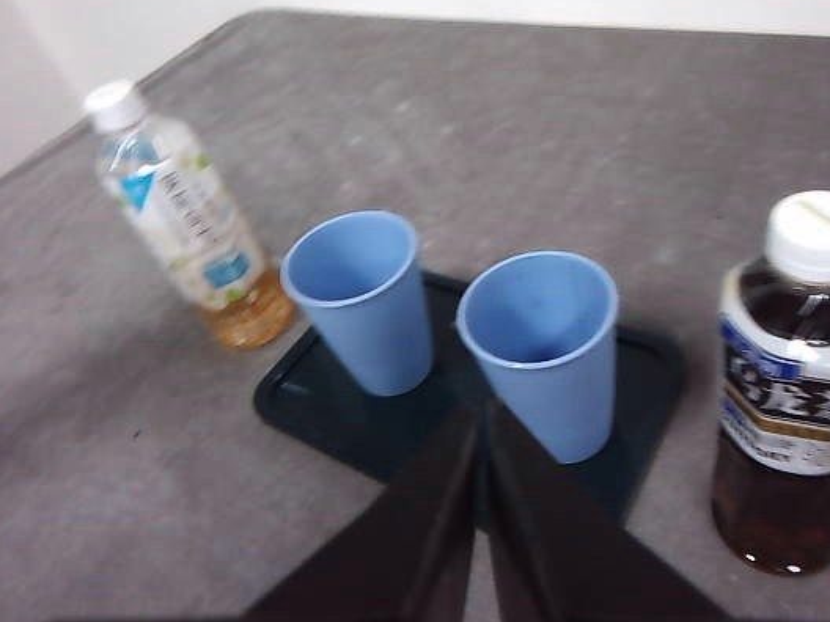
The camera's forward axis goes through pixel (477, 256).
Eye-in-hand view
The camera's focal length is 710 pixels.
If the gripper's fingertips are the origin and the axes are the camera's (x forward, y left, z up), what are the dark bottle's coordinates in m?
(0.134, -0.115, -0.016)

